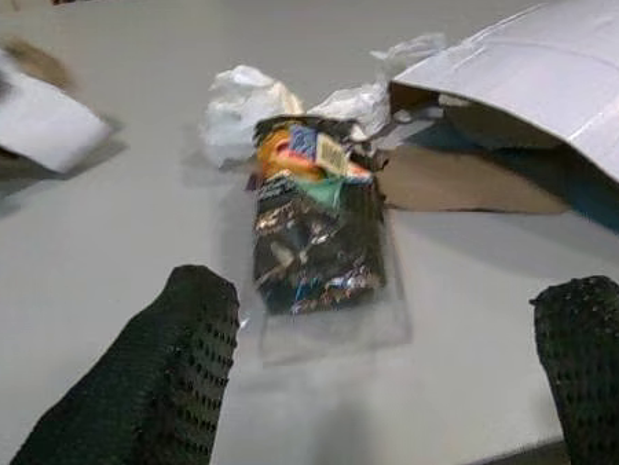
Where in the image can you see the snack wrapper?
(317, 235)

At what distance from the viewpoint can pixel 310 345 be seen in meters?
0.193

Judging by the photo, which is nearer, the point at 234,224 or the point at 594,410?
the point at 594,410

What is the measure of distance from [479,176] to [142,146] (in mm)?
195

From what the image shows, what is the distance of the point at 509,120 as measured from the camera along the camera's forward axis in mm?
257

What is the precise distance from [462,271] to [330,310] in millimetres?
54

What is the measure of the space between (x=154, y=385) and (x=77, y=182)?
27.2 centimetres

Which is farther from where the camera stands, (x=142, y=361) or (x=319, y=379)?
(x=319, y=379)

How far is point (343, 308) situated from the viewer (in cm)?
20.4

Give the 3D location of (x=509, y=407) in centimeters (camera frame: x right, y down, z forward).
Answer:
(5.9, 5.2, 16.1)

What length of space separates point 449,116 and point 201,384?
0.775ft

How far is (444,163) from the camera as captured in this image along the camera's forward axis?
0.272m

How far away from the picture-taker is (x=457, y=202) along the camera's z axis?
0.248m

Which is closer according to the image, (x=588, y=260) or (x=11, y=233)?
(x=588, y=260)

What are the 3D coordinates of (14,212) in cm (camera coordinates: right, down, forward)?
(-14.9, -1.0, 29.5)

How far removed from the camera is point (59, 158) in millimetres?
307

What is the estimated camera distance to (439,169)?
10.54 inches

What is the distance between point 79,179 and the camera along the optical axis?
1.028 ft
